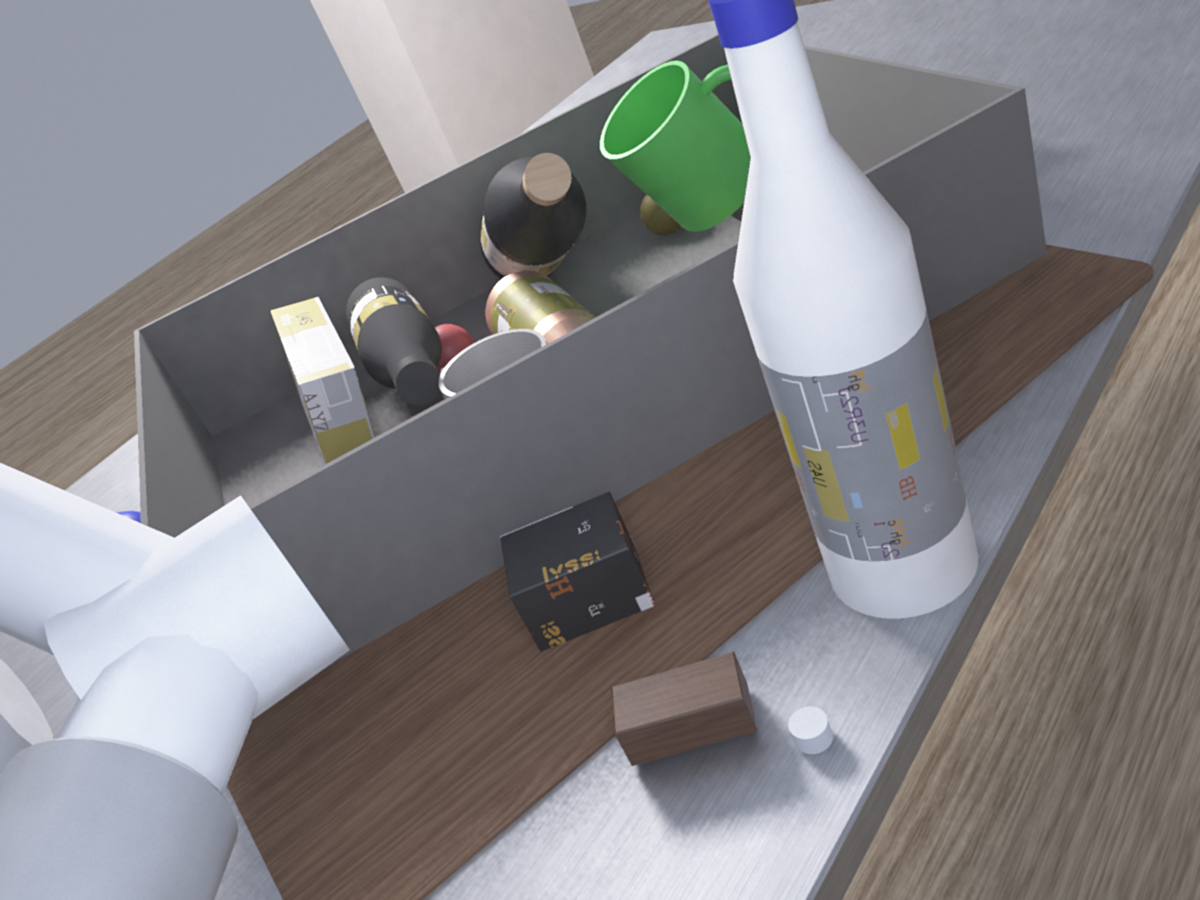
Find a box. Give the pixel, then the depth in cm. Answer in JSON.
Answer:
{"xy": [324, 379], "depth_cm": 74.8}

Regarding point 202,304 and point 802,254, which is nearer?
point 802,254

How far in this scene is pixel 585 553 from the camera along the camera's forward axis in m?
0.578

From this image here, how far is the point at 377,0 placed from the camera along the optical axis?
8.146 feet

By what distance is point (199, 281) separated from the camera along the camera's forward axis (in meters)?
4.596

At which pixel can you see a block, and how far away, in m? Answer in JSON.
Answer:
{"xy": [682, 709], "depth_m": 0.494}

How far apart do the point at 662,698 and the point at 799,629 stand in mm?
88

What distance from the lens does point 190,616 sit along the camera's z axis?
1.204 ft

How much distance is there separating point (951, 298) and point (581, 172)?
1.353ft

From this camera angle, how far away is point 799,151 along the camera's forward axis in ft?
1.356

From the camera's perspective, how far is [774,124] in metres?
0.408

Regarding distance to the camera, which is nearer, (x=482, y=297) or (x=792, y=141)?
(x=792, y=141)

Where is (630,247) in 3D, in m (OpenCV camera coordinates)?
(0.028, -0.186, 0.977)

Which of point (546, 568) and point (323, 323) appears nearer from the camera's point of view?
point (546, 568)

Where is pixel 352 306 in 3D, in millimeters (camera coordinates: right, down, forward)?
(-202, -117, 868)

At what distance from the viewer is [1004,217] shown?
27.80 inches

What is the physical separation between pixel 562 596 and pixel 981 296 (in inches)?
14.27

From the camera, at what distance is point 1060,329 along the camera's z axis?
2.171 ft

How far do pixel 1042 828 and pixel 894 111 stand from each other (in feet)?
3.350
